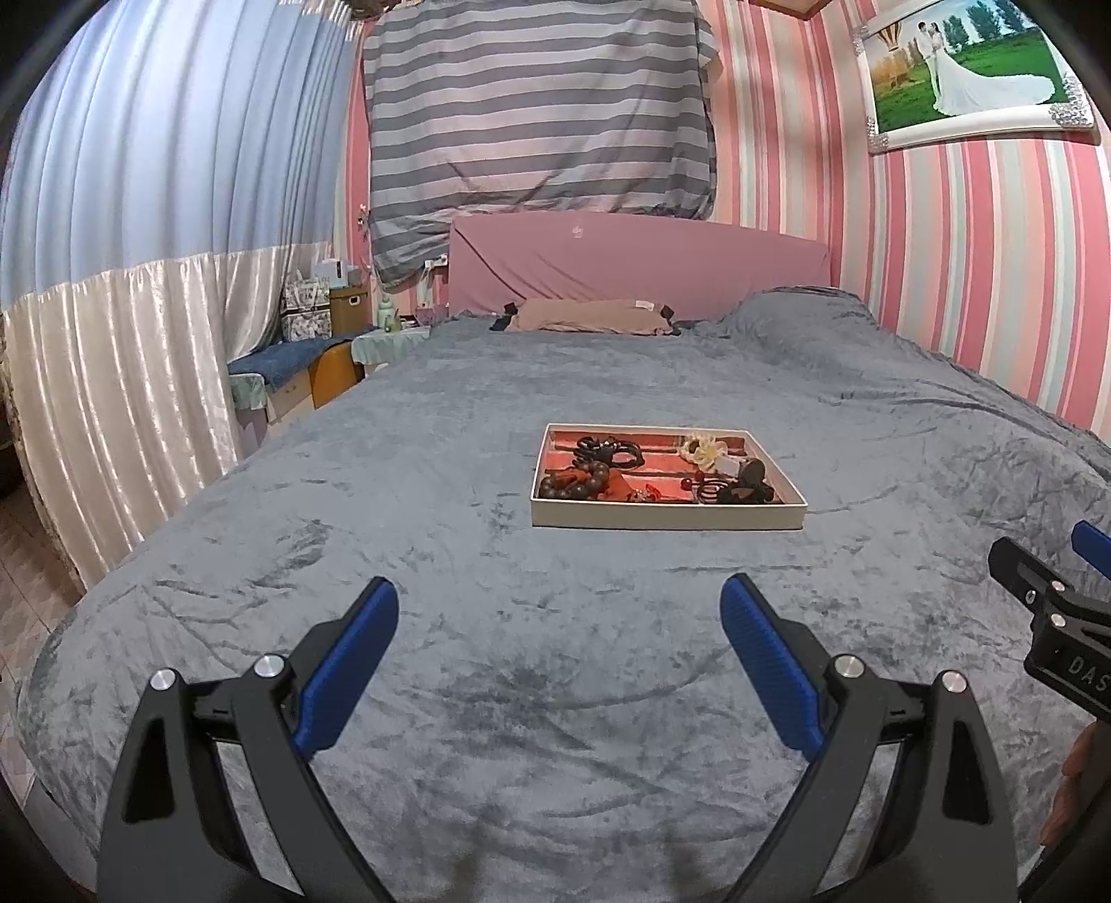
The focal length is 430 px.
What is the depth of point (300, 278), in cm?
178.1
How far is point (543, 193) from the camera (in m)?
1.83
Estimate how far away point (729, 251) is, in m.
1.83
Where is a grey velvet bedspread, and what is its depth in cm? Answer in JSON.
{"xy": [561, 728], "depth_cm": 24.9}
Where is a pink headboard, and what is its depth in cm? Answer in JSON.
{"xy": [696, 267], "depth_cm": 186.8}
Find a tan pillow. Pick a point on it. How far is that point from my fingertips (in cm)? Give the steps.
Where the fingertips would meet: pixel (556, 567), depth ~ 13.1 cm
Tan pillow: pixel (630, 318), depth ~ 180.8 cm
Forward = object depth - fingertip depth = 180.8 - 13.1 = 167.7 cm
Right of the fingertips ~ 32.5 cm
Down from the fingertips ~ -64.1 cm
Straight-line distance = sqrt(forward**2 + right**2 + down**2) = sqrt(167.7**2 + 32.5**2 + (-64.1)**2) = 182.5 cm
